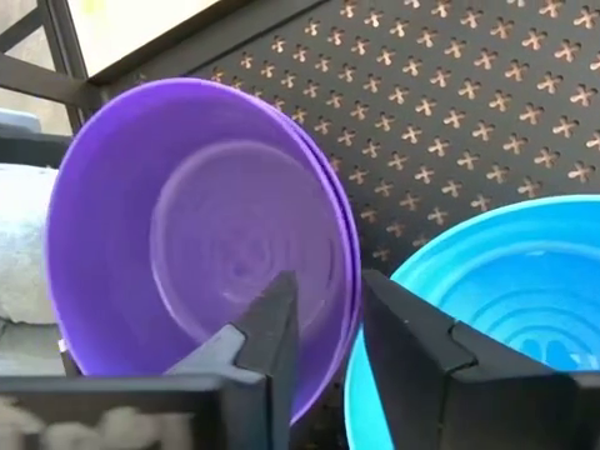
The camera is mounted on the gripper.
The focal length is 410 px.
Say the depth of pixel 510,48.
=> ~0.142 m
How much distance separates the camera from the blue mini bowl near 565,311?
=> ~0.136 m
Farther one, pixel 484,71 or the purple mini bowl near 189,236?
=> The purple mini bowl near 189,236
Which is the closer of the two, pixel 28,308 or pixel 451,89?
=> Pixel 451,89
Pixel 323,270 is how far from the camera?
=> ~0.160 m
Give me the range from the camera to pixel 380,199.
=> ~0.161 m
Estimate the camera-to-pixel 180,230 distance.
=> ~0.181 m
